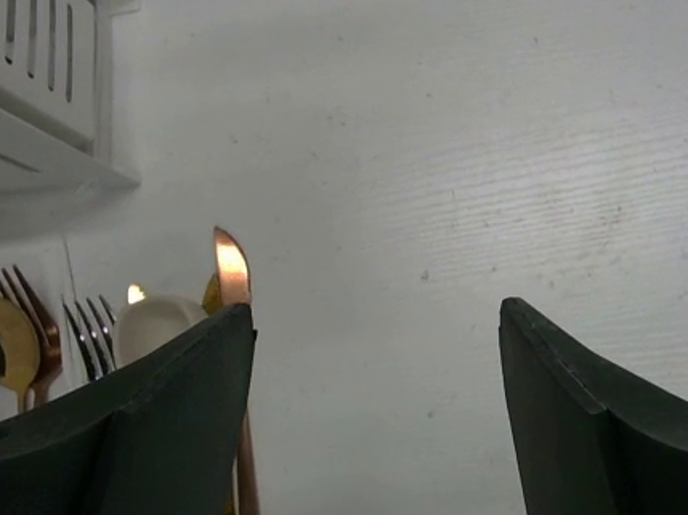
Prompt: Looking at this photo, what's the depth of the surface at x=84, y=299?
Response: The camera is separated from the surface at x=84, y=299 by 33.4 centimetres.

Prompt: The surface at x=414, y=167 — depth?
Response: The surface at x=414, y=167 lies at roughly 30.9 centimetres from the camera.

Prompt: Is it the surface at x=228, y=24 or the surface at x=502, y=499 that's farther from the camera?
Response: In terms of distance to the camera, between the surface at x=228, y=24 and the surface at x=502, y=499 the larger belongs to the surface at x=228, y=24.

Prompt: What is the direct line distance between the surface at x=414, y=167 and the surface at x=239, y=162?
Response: The distance separating the surface at x=414, y=167 and the surface at x=239, y=162 is roughly 9.0 centimetres.

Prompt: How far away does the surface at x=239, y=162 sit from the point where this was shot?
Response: The z-distance from the camera to the surface at x=239, y=162 is 32.7 centimetres.

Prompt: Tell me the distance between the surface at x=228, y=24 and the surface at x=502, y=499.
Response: The surface at x=502, y=499 lies at a distance from the surface at x=228, y=24 of about 27.3 centimetres.

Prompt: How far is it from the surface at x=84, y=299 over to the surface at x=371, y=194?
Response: As the crow flies, the surface at x=84, y=299 to the surface at x=371, y=194 is 15.6 centimetres.

